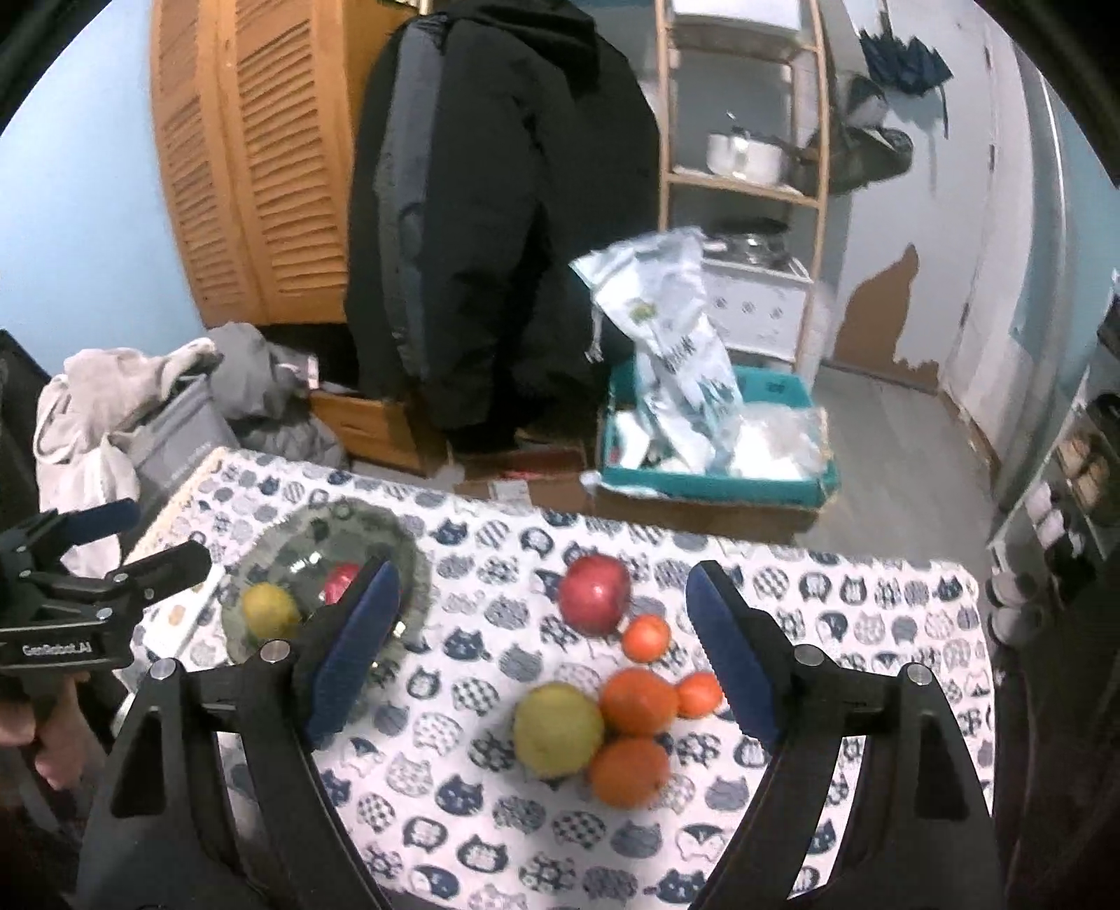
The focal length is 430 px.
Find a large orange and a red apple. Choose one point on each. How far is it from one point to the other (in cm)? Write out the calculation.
Large orange: at (639, 703), depth ≈ 28.1 cm
Red apple: at (593, 595), depth ≈ 34.6 cm
Offset across the image ≈ 7.6 cm
Depth offset = 34.6 - 28.1 = 6.5 cm
Distance = sqrt(offset across the image^2 + depth offset^2) = sqrt(7.6^2 + 6.5^2) = 10.0 cm
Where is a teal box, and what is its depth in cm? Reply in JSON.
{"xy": [760, 383], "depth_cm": 70.7}
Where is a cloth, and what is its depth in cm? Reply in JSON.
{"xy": [433, 797], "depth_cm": 24.7}
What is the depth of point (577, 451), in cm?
90.6
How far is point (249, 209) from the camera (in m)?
0.684
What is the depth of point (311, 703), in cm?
6.2
